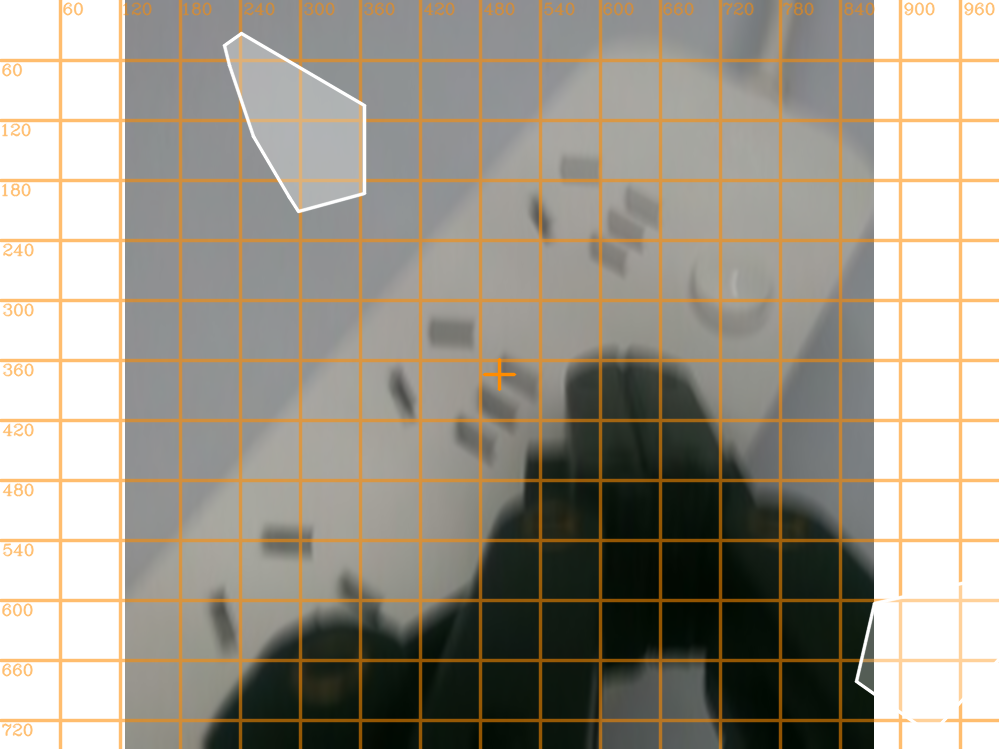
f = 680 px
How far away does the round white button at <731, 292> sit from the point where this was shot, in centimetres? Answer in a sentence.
It's 11.9cm away.
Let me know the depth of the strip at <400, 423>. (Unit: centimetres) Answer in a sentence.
It's about 10.9cm away.
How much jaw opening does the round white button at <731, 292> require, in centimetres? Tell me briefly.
The round white button at <731, 292>: about 1.4cm.
